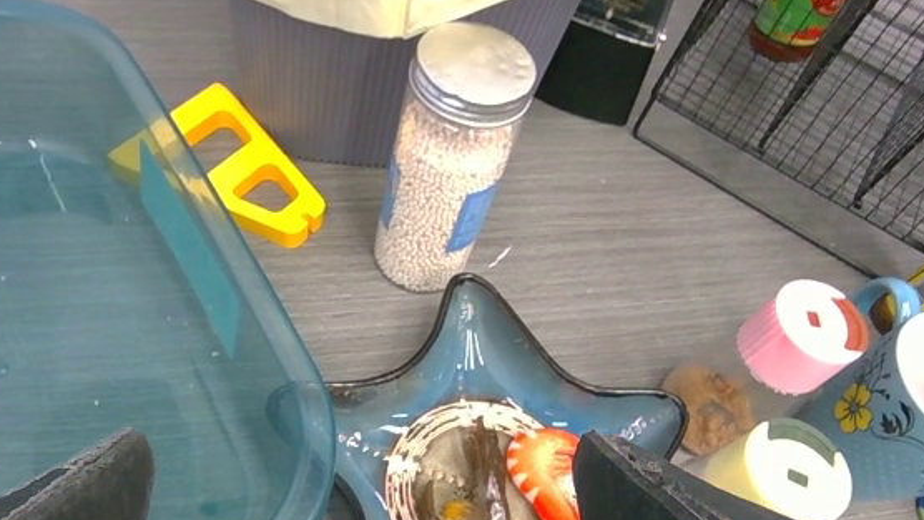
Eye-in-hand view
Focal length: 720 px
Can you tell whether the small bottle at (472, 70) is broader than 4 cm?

Yes

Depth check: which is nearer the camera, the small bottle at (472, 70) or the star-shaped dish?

small bottle

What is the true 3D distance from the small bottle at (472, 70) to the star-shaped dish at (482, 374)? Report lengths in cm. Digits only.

15.8

